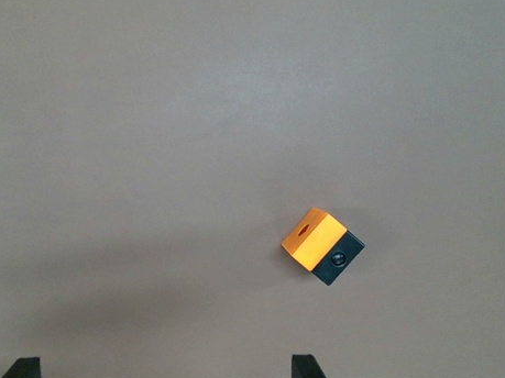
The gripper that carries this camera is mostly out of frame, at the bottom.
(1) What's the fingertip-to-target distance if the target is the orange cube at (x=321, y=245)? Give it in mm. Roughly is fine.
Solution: 411
